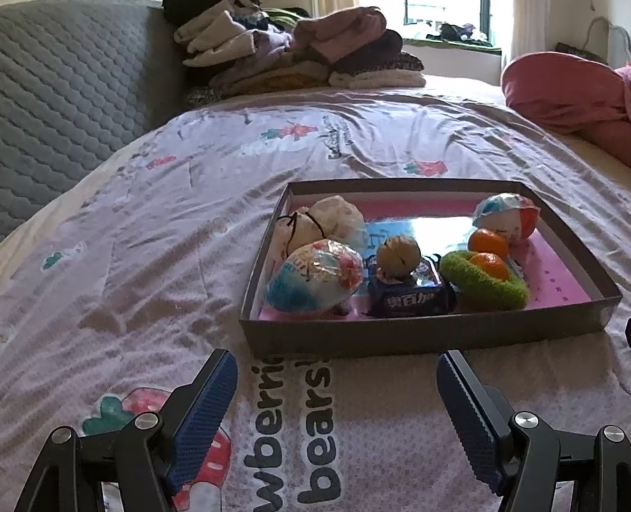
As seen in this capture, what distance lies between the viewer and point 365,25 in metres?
0.99

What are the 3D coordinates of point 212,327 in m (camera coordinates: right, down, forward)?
(-0.083, 0.056, 0.248)

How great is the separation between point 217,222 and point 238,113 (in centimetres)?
56.8

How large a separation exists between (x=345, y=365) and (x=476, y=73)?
3087 millimetres

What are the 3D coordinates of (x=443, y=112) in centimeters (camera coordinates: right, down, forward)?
(31.0, -35.9, 70.7)

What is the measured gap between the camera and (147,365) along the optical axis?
213 mm

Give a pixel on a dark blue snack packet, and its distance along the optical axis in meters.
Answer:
[409, 300], 0.217 meters

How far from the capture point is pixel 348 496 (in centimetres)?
13.5

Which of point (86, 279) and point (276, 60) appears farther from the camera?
point (276, 60)

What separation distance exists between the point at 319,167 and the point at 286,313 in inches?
12.02

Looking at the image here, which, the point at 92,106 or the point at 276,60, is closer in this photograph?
the point at 92,106

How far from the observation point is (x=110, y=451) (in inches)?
2.38

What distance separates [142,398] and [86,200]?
1.545ft

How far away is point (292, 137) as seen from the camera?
1.947 feet

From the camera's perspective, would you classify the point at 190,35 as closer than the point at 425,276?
No

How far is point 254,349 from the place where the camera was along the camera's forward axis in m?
0.22

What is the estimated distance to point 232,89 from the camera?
1.17 metres

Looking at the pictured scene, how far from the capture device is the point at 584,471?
0.05 m
